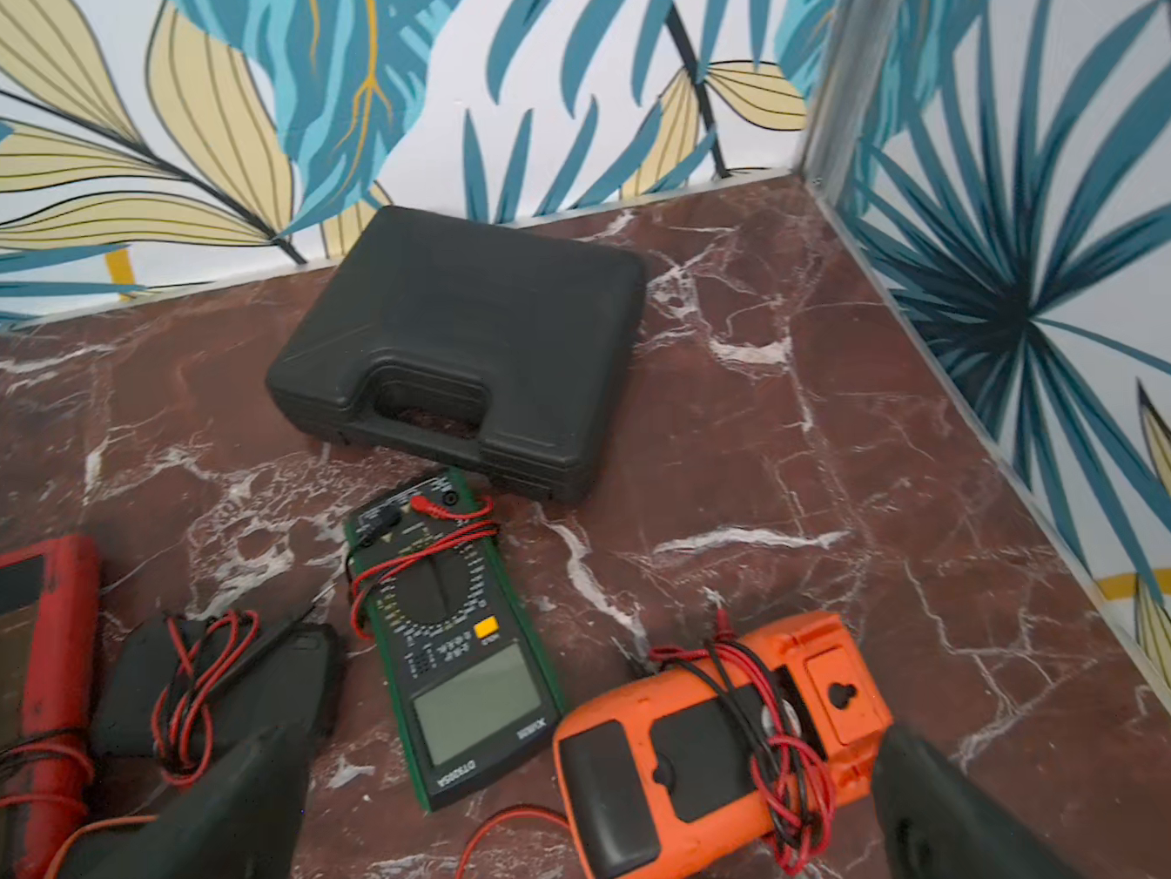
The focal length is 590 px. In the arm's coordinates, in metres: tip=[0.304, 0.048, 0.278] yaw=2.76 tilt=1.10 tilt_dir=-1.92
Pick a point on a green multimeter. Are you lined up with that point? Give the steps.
Green multimeter: at (474, 689)
Going straight down, the gripper lands at: (602, 838)
Gap right in the picture ≈ -0.070 m
Gap up in the picture ≈ 0.065 m
Picture right, in the arm's axes = (cos(yaw), sin(yaw)) = (cos(2.76), sin(2.76)) = (-0.928, 0.372)
Picture up, in the arm's axes = (-sin(yaw), cos(yaw)) = (-0.372, -0.928)
Move = gap right × picture right + gap up × picture up = -0.070 × (-0.928, 0.372) + 0.065 × (-0.372, -0.928) = (0.041, -0.086) m
Target = tip + move = (0.304, 0.048) + (0.041, -0.086) = (0.345, -0.038) m
Distance to move = √(0.041² + (-0.086)²) = 0.095 m
Lined up (within 0.02 m)? 0.095 ≥ 0.02, so no
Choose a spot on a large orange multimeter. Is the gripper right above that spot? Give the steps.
Large orange multimeter: at (665, 805)
Going straight down, the gripper lands at: (602, 838)
Gap right in the picture ≈ 0.029 m
Gap up in the picture ≈ 0.013 m
Picture right, in the arm's axes = (cos(yaw), sin(yaw)) = (cos(2.76), sin(2.76)) = (-0.928, 0.372)
Picture up, in the arm's axes = (-sin(yaw), cos(yaw)) = (-0.372, -0.928)
Move = gap right × picture right + gap up × picture up = 0.029 × (-0.928, 0.372) + 0.013 × (-0.372, -0.928) = (-0.032, -0.001) m
Target = tip + move = (0.304, 0.048) + (-0.032, -0.001) = (0.272, 0.047) m
Distance to move = √((-0.032)² + (-0.001)²) = 0.032 m
Lined up (within 0.02 m)? 0.032 ≥ 0.02, so no
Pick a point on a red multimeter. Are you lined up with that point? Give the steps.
Red multimeter: at (3, 645)
Going straight down, the gripper lands at: (602, 838)
Gap right in the picture ≈ -0.340 m
Gap up in the picture ≈ 0.081 m
Picture right, in the arm's axes = (cos(yaw), sin(yaw)) = (cos(2.76), sin(2.76)) = (-0.928, 0.372)
Picture up, in the arm's axes = (-sin(yaw), cos(yaw)) = (-0.372, -0.928)
Move = gap right × picture right + gap up × picture up = -0.340 × (-0.928, 0.372) + 0.081 × (-0.372, -0.928) = (0.285, -0.202) m
Target = tip + move = (0.304, 0.048) + (0.285, -0.202) = (0.589, -0.154) m
Distance to move = √(0.285² + (-0.202)²) = 0.349 m
Lined up (within 0.02 m)? 0.349 ≥ 0.02, so no
